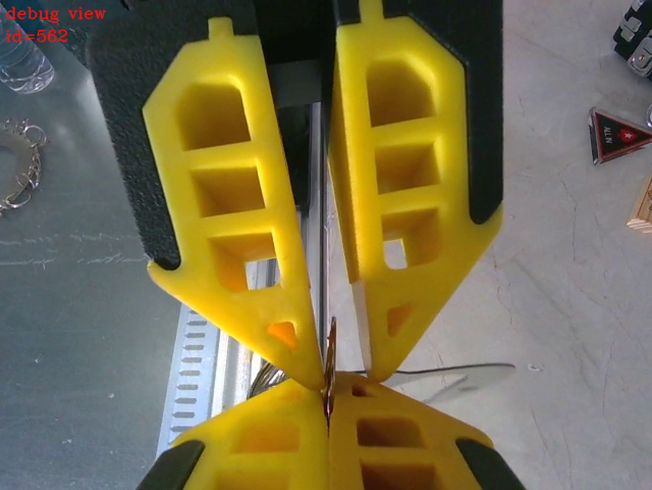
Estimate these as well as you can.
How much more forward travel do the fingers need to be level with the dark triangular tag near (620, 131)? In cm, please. Roughly 33.4 centimetres.
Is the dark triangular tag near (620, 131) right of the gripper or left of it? The dark triangular tag near (620, 131)? right.
